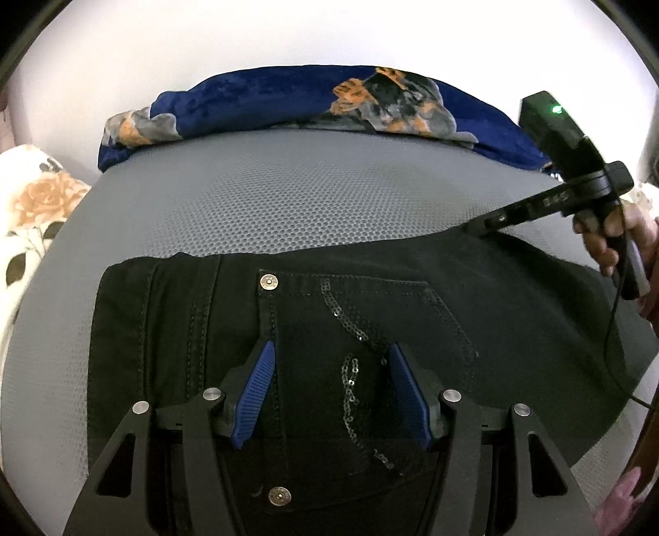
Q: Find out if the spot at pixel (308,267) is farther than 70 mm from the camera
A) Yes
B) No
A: A) Yes
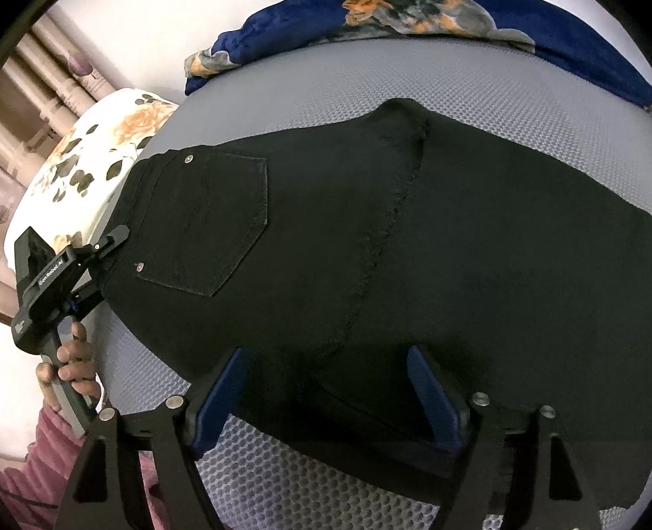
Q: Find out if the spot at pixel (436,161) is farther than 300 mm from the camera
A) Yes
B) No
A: B) No
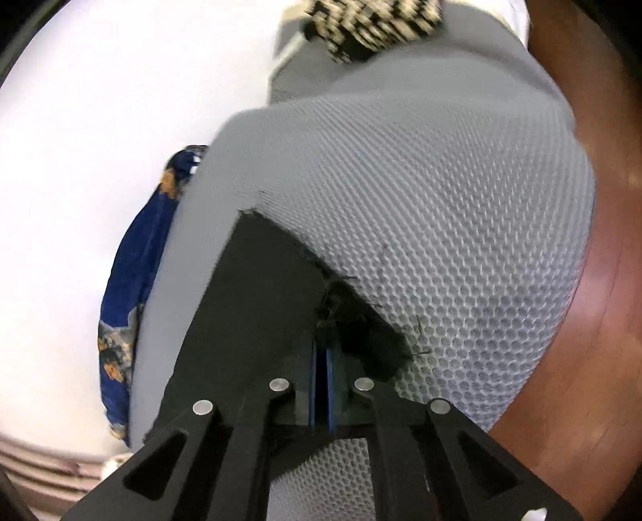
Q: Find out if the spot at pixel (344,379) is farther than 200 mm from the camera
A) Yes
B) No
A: B) No
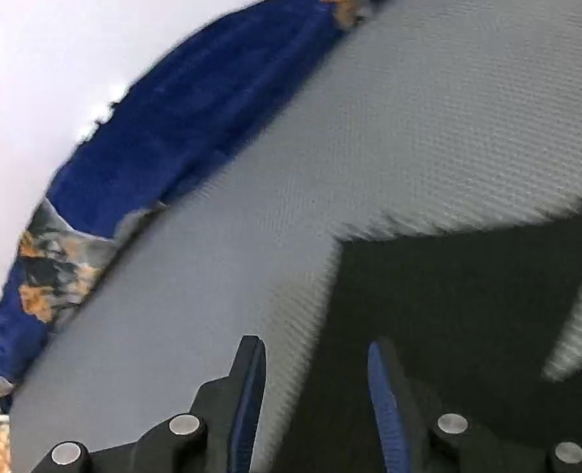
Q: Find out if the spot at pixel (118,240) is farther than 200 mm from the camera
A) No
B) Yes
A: B) Yes
